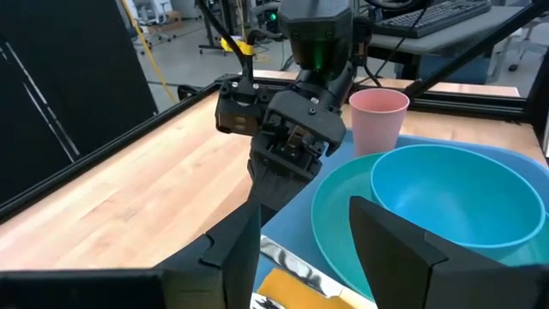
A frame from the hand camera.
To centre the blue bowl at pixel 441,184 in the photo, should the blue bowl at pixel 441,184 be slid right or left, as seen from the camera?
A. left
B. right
A
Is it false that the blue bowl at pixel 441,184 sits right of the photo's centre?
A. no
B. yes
A
